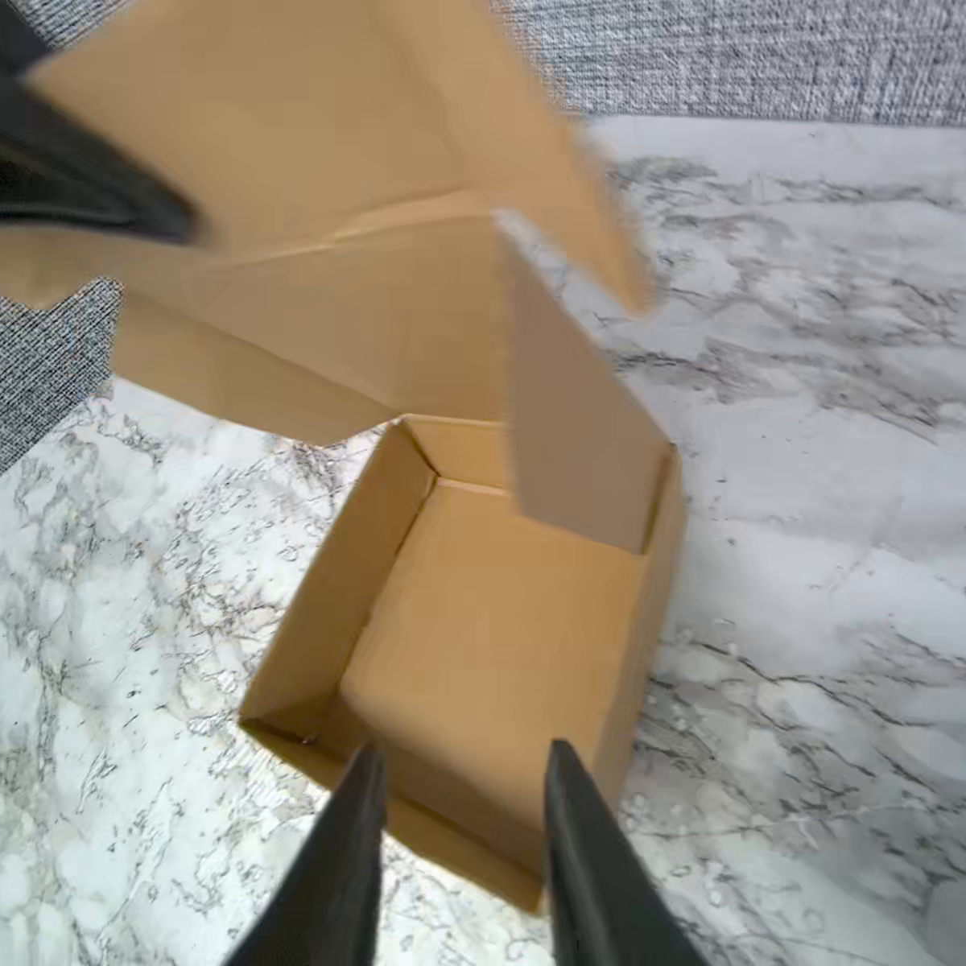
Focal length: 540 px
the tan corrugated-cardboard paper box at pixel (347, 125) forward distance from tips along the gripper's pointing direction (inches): 1.2
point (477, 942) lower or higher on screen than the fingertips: lower
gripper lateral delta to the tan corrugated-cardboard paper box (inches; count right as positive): -0.8
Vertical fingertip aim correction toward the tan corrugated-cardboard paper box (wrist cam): up
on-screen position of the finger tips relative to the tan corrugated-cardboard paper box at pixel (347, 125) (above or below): below
